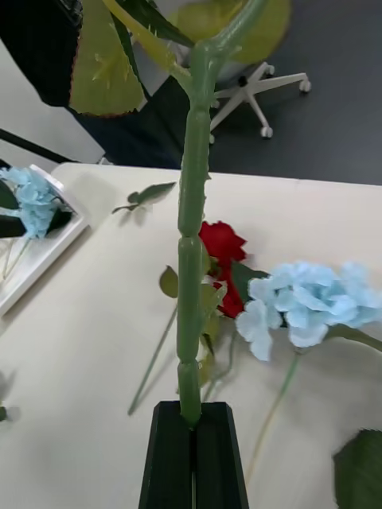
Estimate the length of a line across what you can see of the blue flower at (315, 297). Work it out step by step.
Real size ≈ 14.8 cm
Opposite edges: (237, 327), (366, 279)
Size in the image = √((366 − 237)² + (327 − 279)²) = 138 px
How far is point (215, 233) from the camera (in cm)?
45.9
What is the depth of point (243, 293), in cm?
35.3
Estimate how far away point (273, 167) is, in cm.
162.8
